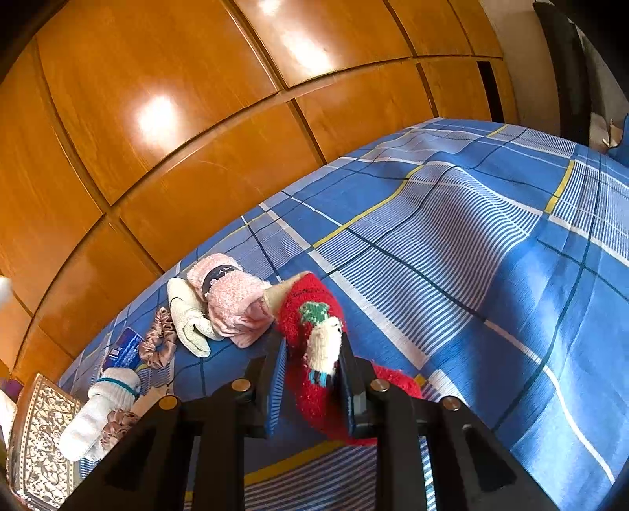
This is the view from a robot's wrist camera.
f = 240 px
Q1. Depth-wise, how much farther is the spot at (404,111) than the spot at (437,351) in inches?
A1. 13.4 in.

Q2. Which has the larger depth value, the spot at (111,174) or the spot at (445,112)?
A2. The spot at (445,112).

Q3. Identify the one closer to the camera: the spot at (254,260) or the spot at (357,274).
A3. The spot at (357,274).

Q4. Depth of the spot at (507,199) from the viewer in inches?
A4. 6.1 in.

